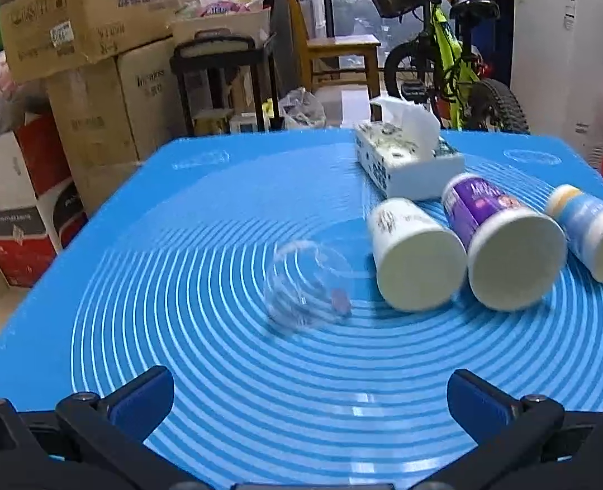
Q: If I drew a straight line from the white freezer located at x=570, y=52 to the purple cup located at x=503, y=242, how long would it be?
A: 127.9 centimeters
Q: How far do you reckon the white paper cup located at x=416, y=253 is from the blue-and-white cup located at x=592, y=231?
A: 16.1 centimeters
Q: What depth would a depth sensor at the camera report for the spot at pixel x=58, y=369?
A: 27.8 centimeters
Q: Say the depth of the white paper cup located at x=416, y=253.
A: 27.9 centimeters
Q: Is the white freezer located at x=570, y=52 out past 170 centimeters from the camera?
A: no
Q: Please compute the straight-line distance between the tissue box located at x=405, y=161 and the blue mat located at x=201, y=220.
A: 22.2 centimeters
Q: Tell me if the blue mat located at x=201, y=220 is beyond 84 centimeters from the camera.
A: no
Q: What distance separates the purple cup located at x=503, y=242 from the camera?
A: 26.1 centimeters
